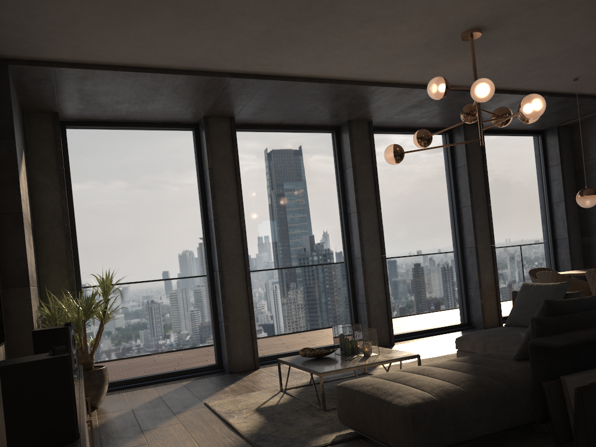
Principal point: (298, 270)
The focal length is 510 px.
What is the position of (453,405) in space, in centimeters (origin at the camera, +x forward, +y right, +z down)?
(280, 84, 74)

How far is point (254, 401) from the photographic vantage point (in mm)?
4444

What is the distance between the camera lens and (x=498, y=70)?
5.56m

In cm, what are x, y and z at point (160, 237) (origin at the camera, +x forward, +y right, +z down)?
(602, -160, -39)

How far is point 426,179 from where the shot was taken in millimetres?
7547

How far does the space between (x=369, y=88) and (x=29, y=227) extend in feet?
12.1

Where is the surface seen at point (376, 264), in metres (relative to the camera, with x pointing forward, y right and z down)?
(6.84, 1.05, -0.08)

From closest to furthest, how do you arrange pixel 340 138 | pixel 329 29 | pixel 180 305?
pixel 329 29, pixel 180 305, pixel 340 138

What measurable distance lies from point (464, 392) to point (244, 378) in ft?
10.4

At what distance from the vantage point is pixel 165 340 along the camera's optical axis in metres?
5.98

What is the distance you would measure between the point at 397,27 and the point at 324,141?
2664mm

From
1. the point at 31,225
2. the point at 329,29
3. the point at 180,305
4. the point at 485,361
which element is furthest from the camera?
the point at 180,305

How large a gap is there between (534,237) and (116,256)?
21.1ft

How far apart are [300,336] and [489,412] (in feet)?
12.9

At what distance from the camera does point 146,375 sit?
19.3ft

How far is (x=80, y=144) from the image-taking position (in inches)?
225

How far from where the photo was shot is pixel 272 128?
6581 millimetres

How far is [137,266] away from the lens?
5897 millimetres

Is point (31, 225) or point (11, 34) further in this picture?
point (31, 225)

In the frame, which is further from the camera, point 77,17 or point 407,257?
point 407,257

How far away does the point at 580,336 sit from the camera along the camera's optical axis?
9.55 ft

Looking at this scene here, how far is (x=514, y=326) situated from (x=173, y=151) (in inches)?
166

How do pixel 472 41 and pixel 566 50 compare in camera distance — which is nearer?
pixel 472 41
